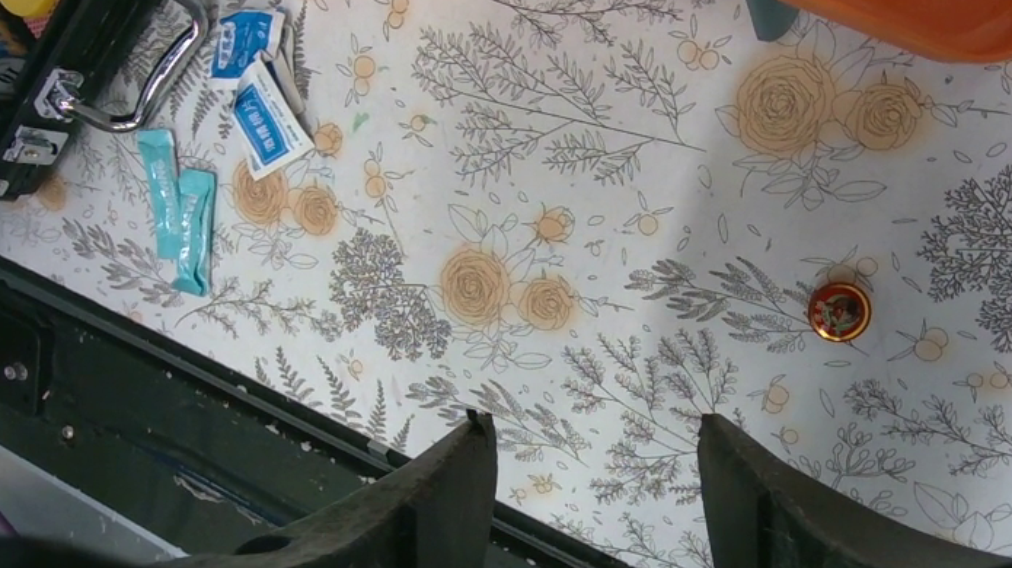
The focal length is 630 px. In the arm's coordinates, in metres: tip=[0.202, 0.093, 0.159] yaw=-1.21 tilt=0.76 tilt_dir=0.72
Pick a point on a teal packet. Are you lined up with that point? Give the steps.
Teal packet: at (197, 182)
Spot straight below the gripper: (706, 331)
Gap right in the picture ≈ -0.302 m
Gap up in the picture ≈ 0.079 m
Picture right, in the arm's axes = (cos(yaw), sin(yaw)) = (cos(-1.21), sin(-1.21)) = (0.353, -0.936)
Picture up, in the arm's axes = (-sin(yaw), cos(yaw)) = (0.936, 0.353)
Move = gap right × picture right + gap up × picture up = -0.302 × (0.353, -0.936) + 0.079 × (0.936, 0.353) = (-0.033, 0.311) m
Goal = tip + move = (0.202, 0.093) + (-0.033, 0.311) = (0.169, 0.404) m
Distance to move = √((-0.033)² + 0.311²) = 0.313 m
Lined up (within 0.02 m)? 0.313 ≥ 0.02, so no
